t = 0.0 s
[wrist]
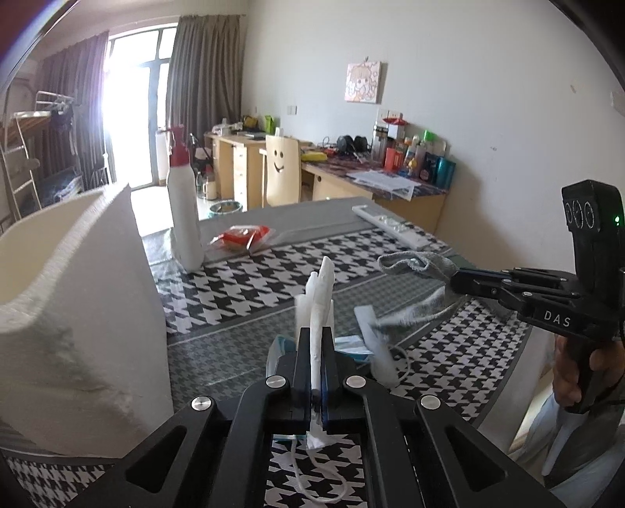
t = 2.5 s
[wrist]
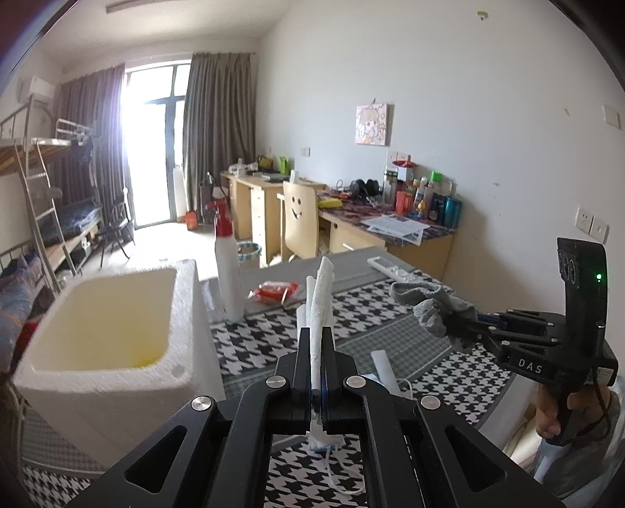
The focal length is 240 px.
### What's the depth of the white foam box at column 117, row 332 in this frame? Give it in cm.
21.1 cm

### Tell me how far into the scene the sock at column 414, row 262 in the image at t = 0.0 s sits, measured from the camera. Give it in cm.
19.1 cm

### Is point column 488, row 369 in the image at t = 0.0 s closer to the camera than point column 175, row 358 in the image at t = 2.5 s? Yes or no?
No

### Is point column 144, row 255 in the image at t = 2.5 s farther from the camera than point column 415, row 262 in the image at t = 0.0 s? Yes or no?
Yes

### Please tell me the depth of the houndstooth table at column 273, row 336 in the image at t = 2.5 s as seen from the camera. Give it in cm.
37.2 cm

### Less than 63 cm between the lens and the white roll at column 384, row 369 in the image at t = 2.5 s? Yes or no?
Yes

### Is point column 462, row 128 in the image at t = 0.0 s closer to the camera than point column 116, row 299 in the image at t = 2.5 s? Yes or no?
No

